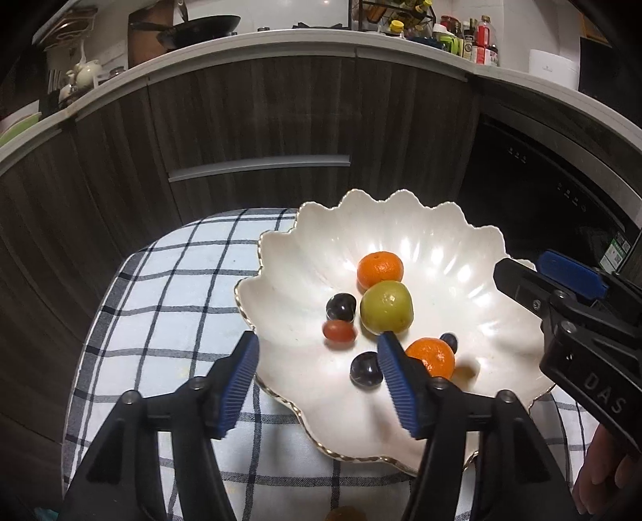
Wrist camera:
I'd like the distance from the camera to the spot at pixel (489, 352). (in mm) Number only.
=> 186
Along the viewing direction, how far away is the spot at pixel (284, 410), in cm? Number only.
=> 17.2
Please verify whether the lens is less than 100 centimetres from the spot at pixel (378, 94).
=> yes
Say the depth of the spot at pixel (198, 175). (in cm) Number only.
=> 66.9
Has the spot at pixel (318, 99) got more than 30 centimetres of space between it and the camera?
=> yes
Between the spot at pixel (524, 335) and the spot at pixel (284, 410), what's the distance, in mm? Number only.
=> 228
